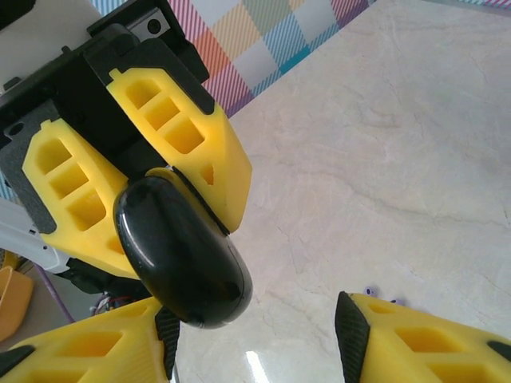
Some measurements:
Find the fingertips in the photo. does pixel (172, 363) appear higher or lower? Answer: lower
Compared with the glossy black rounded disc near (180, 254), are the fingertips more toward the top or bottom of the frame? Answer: bottom
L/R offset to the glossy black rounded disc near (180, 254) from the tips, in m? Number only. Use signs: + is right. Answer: -0.018
